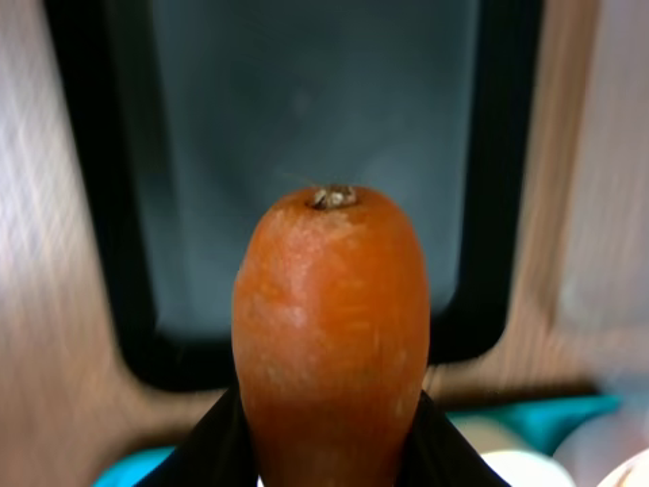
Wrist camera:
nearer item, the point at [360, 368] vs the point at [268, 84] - the point at [360, 368]
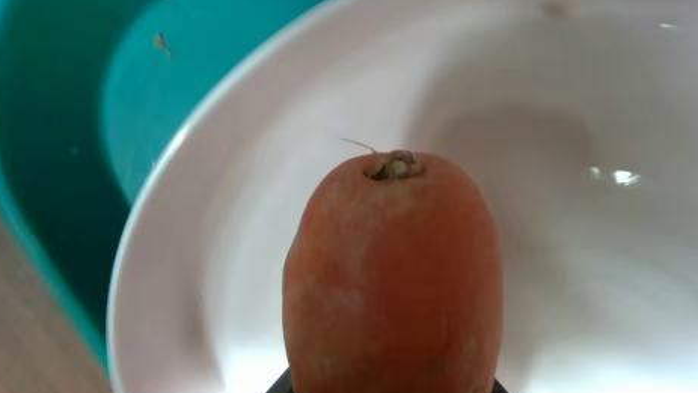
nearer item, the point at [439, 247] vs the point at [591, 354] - the point at [439, 247]
